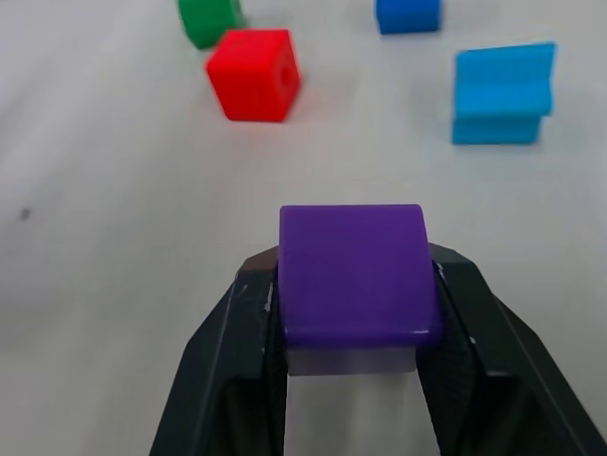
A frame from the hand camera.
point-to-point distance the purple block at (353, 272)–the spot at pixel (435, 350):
20 mm
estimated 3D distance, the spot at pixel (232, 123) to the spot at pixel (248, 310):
144 mm
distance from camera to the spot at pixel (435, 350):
70 mm
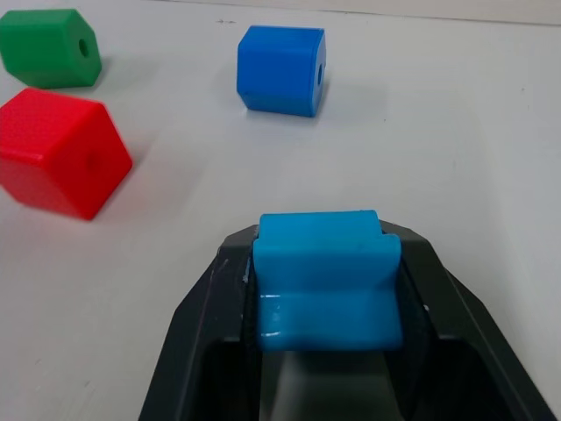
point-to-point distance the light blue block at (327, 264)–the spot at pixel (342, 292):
8 mm
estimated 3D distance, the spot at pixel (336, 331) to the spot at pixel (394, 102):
122 mm
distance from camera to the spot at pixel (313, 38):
137 mm
